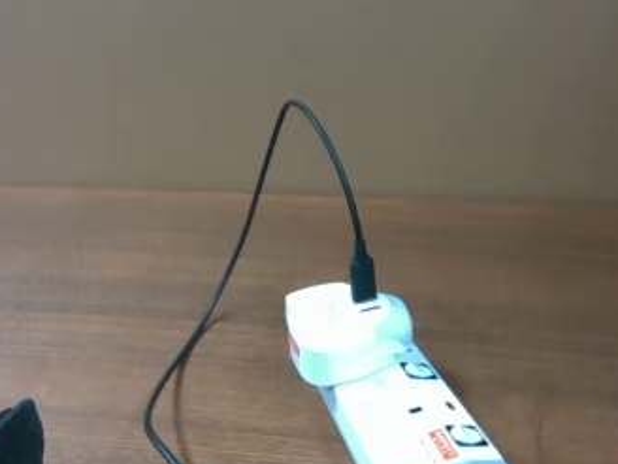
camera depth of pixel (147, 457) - 34 centimeters
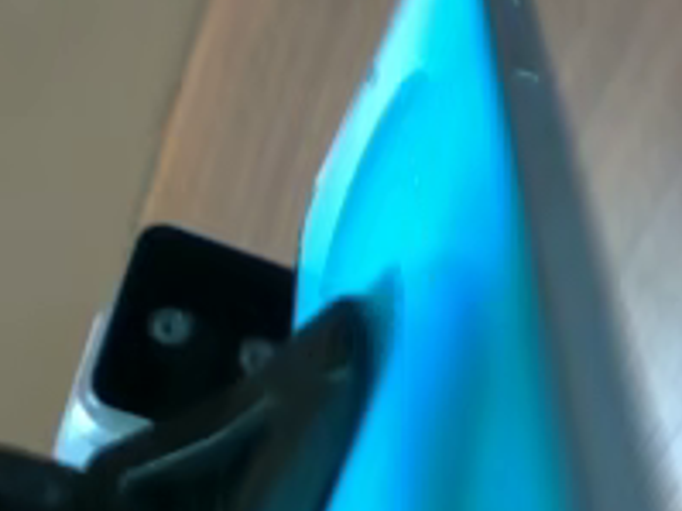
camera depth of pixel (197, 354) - 22 centimeters
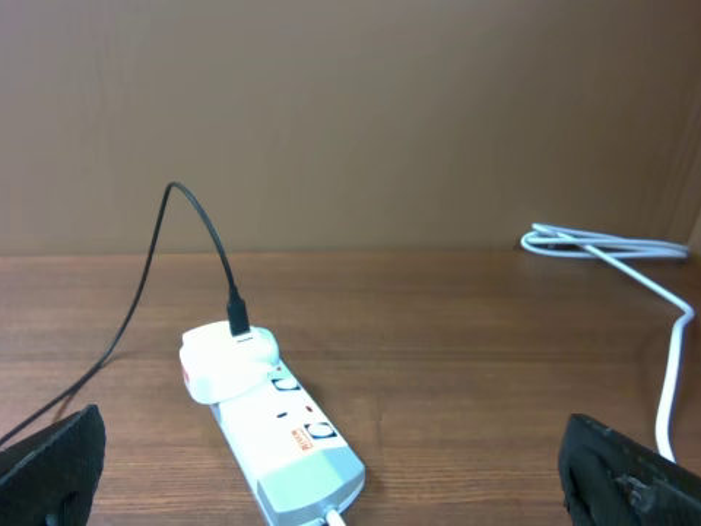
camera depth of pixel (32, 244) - 61 centimeters
